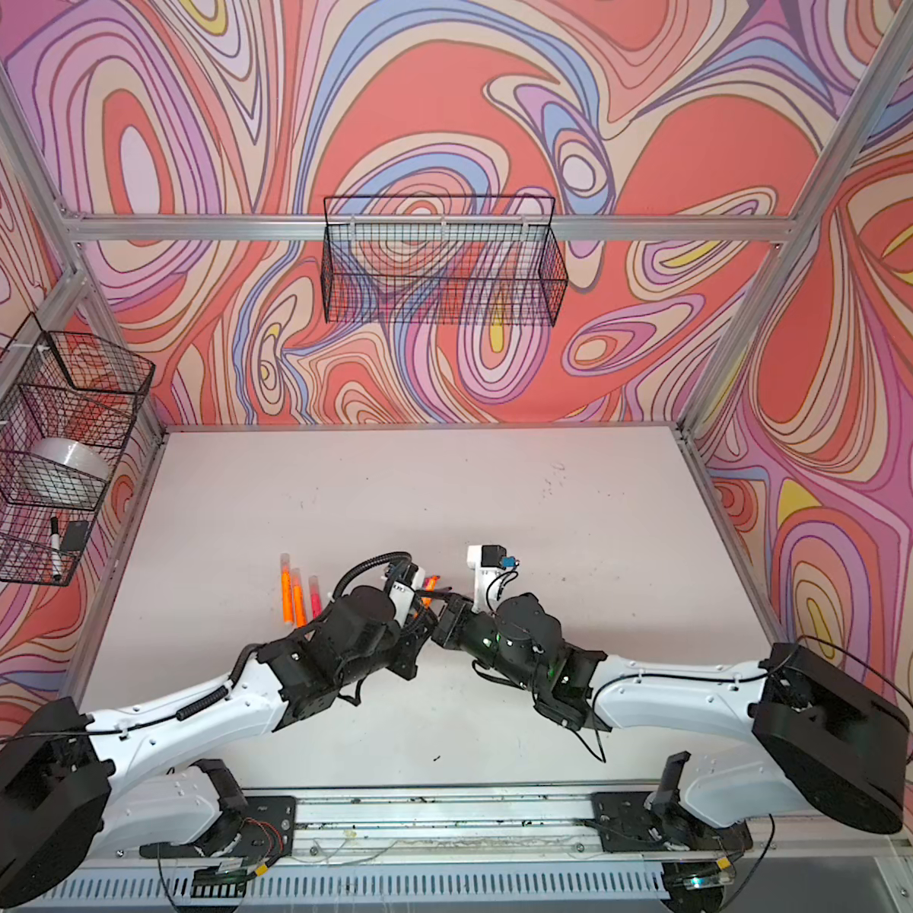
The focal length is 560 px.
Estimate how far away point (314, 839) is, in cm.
73.5
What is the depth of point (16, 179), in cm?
82.9
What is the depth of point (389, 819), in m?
0.76
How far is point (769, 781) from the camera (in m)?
0.52
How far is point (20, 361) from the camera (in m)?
0.79
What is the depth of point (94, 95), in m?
0.79
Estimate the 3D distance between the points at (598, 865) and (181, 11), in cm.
124.1
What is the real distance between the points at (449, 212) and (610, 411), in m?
0.59
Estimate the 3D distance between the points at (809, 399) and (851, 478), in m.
0.16
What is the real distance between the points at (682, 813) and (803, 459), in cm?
61.8
